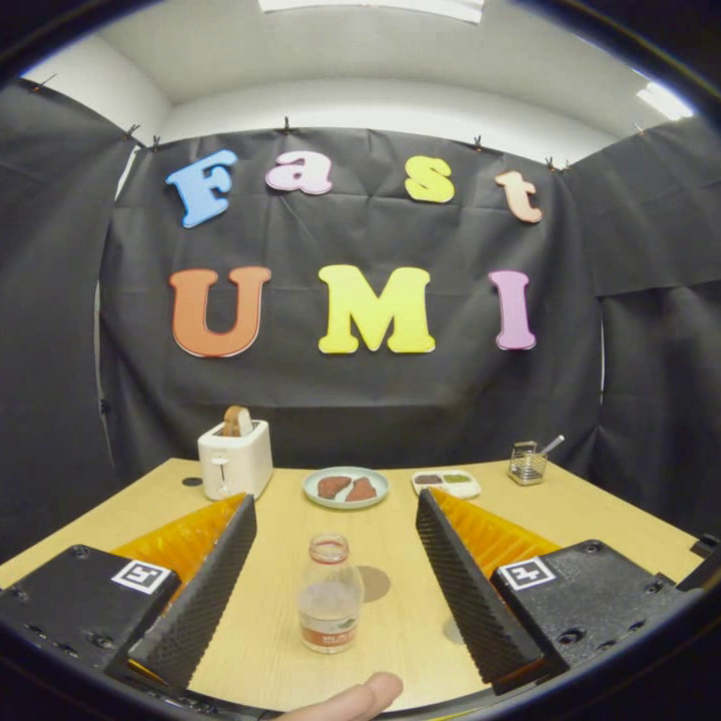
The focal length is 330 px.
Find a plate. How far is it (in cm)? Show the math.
Position in the image: (351, 472)
Edge pixels: (302, 488), (388, 488)
Apparent span = 388 - 302 = 86 px
Actual span: about 18.6 cm
Depth = focal length * actual span / apparent span = 330 * 18.6 / 86 = 71.4 cm
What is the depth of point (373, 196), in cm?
85.8
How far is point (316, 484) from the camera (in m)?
0.70
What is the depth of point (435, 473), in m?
0.75
